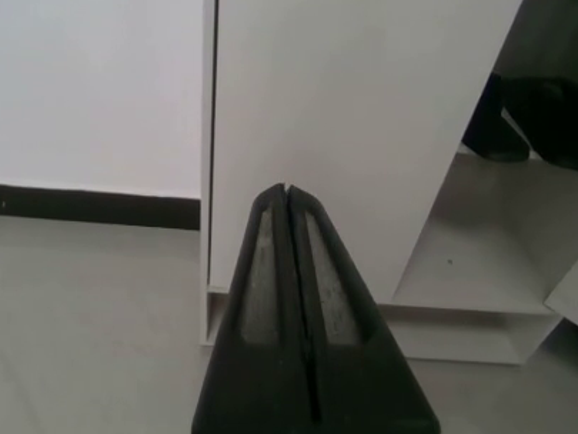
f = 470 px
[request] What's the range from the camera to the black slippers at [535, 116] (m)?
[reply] 0.618 m
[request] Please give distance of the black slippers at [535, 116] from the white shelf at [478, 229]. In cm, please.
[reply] 20.7 cm
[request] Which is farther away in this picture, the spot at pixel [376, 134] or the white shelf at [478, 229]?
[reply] The white shelf at [478, 229]
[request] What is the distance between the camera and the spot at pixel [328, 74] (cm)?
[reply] 40.3 cm
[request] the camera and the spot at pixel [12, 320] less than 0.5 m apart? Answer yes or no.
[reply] No
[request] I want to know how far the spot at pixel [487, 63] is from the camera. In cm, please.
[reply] 41.0 cm
